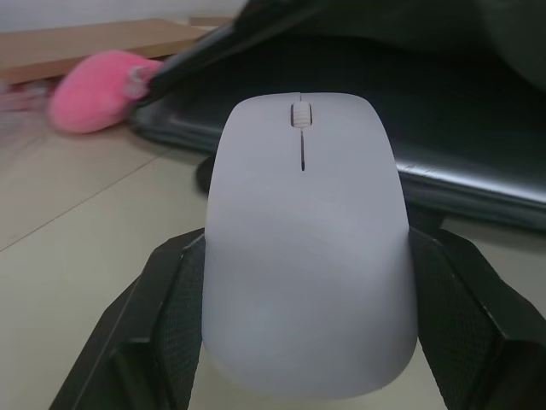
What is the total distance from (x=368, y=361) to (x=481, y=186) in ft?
0.636

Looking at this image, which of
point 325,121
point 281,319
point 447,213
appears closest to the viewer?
point 281,319

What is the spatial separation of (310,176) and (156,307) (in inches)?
2.08

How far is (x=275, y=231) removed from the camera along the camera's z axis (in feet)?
0.284

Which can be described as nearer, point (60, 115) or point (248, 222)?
point (248, 222)

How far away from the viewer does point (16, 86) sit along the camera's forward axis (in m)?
0.307

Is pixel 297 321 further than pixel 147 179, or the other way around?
pixel 147 179

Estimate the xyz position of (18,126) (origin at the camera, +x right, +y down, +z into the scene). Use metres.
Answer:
(-0.221, -0.066, 0.285)

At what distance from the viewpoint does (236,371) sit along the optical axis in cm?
8.0

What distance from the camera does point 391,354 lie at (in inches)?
3.12

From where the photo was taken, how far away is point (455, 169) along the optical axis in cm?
23.1

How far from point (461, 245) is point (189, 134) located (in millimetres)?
245

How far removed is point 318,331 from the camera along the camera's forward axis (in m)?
0.080

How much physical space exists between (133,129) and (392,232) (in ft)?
0.899

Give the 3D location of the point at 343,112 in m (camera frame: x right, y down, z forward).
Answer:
(0.023, -0.031, 0.112)

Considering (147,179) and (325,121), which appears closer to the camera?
(325,121)

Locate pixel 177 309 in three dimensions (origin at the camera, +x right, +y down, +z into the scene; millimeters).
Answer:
(-19, 21, 67)

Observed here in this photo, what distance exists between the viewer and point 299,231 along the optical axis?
86 mm

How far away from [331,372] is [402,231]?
3.9 centimetres

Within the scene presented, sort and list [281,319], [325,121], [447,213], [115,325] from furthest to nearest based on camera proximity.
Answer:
[447,213], [325,121], [281,319], [115,325]

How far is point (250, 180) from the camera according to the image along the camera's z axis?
0.095 m

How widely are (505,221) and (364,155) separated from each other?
17.8 centimetres

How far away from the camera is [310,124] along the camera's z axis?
109 mm
